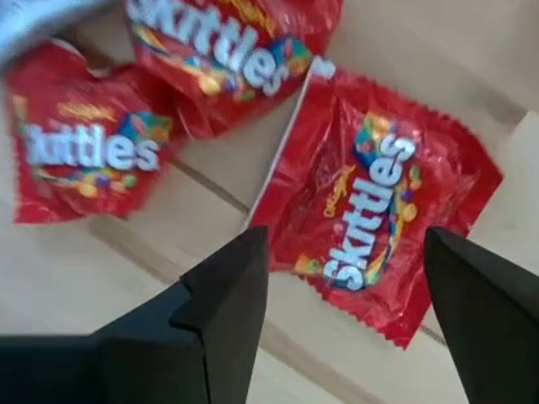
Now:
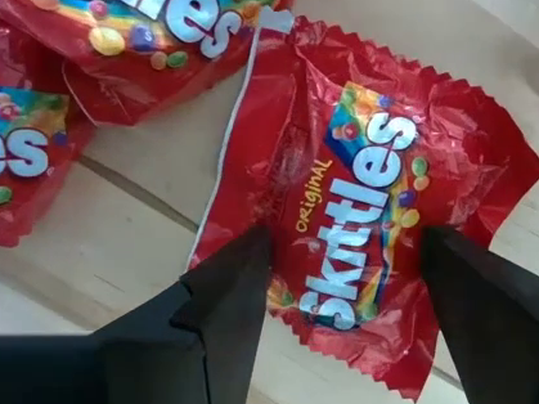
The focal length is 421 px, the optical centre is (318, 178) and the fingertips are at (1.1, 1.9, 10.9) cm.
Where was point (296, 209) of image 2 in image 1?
[325, 200]
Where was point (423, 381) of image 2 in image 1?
[412, 335]
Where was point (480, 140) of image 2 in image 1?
[459, 157]
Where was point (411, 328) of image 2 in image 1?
[406, 296]
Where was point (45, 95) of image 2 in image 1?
[159, 118]
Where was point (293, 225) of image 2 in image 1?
[322, 212]
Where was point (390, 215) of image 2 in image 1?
[395, 207]
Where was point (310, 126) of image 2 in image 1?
[341, 142]
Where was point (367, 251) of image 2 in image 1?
[376, 233]
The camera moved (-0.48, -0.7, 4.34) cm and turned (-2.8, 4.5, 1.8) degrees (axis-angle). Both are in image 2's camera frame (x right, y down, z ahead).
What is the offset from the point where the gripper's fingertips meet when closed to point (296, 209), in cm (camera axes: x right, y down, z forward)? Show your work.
Match in image 1: (325, 200)
Lens distortion: small
With the camera's turn undone = (325, 200) rotated by (2.8, -4.5, -1.8) degrees = (292, 180)
Disparity in y = 180 - 209 = -29 px
Pixels from centre = 180 - 178 = 2 px
Depth = (focal length × move down - pixels from centre × move ahead) / disparity = (421 × (-0.7) - 2 × 4.34) / (-29) = (-294.7 - 8.68) / (-29) = -303.38 / (-29) = 10.5 cm
Right of the camera = (x - centre x) × depth / focal length = (296 - 318) × 10.5 / 421 = -0.5 cm
Down from the camera = (y - centre y) × depth / focal length = (209 - 178) × 10.5 / 421 = 0.8 cm
From the fingertips = (right, down, depth) - fingertips = (-0.5, 0.8, 10.5) - (1.1, 1.9, 10.9) = (-1.6, -1.1, -0.4) cm
Between the fingers? maybe
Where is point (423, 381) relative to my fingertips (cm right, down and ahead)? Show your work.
Match in image 1: (412, 335)
Lens distortion: small
With the camera's turn undone = (412, 335) rotated by (2.8, -4.5, -1.8) degrees = (381, 307)
Disparity in y = 307 - 381 = -74 px
Pixels from centre = 307 - 178 = 129 px
Depth = (focal length × move down - pixels from centre × move ahead) / disparity = (421 × (-0.7) - 129 × 4.34) / (-74) = (-294.7 - 559.86) / (-74) = -854.56 / (-74) = 11.5 cm
Right of the camera = (x - centre x) × depth / focal length = (423 - 318) × 11.5 / 421 = 2.9 cm
Down from the camera = (y - centre y) × depth / focal length = (381 - 178) × 11.5 / 421 = 5.5 cm
From the fingertips = (right, down, depth) - fingertips = (2.9, 5.5, 11.5) - (1.1, 1.9, 10.9) = (1.8, 3.6, 0.6) cm
Between the fingers? no
